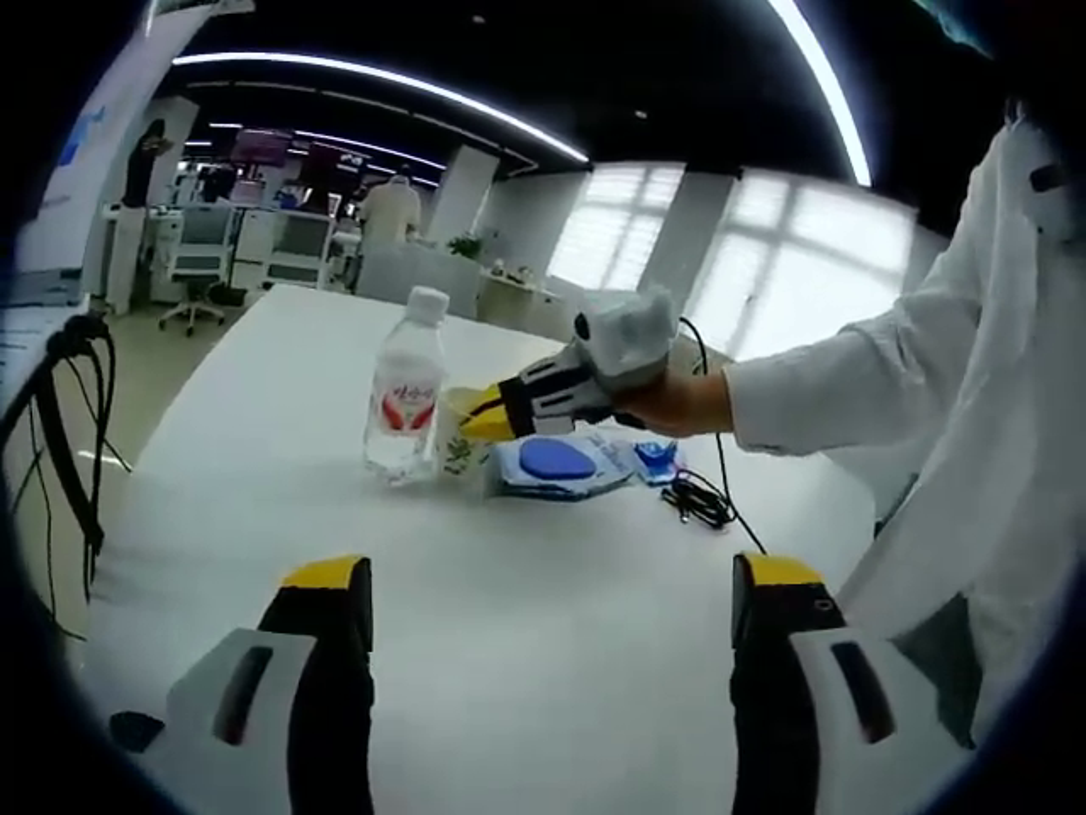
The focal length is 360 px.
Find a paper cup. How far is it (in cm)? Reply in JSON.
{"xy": [462, 457], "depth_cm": 32.2}
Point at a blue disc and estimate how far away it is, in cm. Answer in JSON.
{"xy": [548, 459], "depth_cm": 44.0}
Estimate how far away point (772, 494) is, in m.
0.663
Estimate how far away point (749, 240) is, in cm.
248.6
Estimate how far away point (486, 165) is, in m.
5.126
